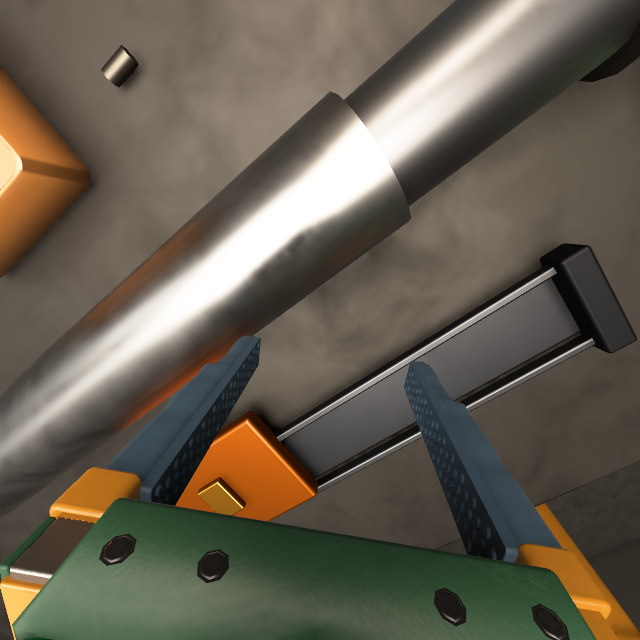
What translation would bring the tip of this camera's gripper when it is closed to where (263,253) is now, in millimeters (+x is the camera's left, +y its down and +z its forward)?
(36, -57, -14)

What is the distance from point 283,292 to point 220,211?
2.07 inches

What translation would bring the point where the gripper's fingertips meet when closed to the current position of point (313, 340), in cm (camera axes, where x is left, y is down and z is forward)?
(1.2, -0.6, 8.5)

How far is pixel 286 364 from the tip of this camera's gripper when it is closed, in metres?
0.100

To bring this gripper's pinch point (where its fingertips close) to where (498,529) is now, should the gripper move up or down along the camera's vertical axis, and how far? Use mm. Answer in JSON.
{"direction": "down", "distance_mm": 27}

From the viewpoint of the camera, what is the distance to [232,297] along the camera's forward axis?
0.534 feet

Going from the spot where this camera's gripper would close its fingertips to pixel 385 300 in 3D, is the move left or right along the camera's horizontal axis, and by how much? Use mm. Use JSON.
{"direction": "right", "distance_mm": 44}

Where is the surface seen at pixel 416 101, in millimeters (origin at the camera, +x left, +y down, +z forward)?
(-43, -97, 135)

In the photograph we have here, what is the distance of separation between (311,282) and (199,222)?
0.068 meters

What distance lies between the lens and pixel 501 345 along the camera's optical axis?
0.766 feet

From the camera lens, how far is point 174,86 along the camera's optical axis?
0.203 meters

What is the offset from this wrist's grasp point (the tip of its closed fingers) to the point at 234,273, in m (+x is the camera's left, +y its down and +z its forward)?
(0.051, -0.047, -0.010)

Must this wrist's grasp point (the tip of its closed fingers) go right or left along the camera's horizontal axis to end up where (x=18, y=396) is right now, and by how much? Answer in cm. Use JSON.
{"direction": "left", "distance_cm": 20.4}

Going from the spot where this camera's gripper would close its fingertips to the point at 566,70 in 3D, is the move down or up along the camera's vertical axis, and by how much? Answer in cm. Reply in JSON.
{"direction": "up", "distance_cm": 13.5}

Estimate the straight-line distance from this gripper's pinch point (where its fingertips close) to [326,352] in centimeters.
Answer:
8.7

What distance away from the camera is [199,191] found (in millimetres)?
222

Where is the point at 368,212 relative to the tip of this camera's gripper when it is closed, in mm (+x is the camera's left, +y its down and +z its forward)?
(-17, -76, -18)

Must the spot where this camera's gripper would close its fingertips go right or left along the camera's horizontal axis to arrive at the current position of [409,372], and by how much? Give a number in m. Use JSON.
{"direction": "right", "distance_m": 0.040}

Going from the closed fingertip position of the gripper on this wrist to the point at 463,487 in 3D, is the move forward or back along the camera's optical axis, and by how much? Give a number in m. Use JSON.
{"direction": "back", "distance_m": 0.077}

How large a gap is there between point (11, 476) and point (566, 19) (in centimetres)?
40.6
